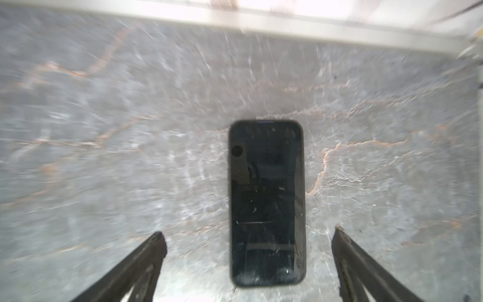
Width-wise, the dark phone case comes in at 3 inches.
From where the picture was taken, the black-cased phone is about 7 inches away.
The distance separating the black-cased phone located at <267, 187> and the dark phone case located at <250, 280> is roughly 3 inches.
